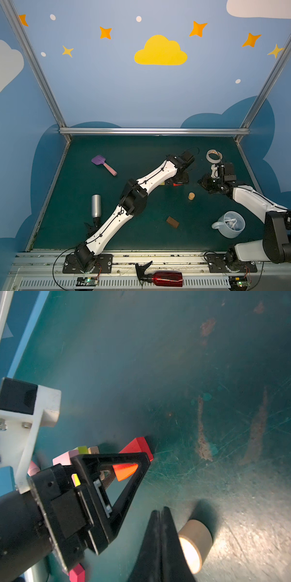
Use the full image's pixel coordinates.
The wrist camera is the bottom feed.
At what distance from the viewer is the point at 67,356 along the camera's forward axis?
0.318 meters

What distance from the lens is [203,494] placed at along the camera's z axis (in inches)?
6.29

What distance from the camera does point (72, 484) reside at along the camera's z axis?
14.7 cm

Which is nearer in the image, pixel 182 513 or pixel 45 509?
pixel 45 509

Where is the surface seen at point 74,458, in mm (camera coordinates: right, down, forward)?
(-52, 14, 127)

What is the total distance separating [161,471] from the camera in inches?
7.52

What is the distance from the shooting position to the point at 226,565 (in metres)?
0.153

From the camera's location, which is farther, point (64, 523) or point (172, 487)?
point (172, 487)

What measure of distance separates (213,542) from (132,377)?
191 mm

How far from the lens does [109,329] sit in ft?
0.752

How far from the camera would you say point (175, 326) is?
0.161 m

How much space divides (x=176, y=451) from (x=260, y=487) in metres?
0.078

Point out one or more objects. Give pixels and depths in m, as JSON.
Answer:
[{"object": "short tan cylinder", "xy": [195, 539], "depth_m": 0.146}]

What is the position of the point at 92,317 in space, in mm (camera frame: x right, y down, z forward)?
(-84, -178, 254)

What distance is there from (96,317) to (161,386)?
6.58 inches

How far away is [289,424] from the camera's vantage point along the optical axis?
0.361 ft

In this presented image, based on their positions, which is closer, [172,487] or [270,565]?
[270,565]

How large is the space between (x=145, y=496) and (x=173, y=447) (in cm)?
7.5
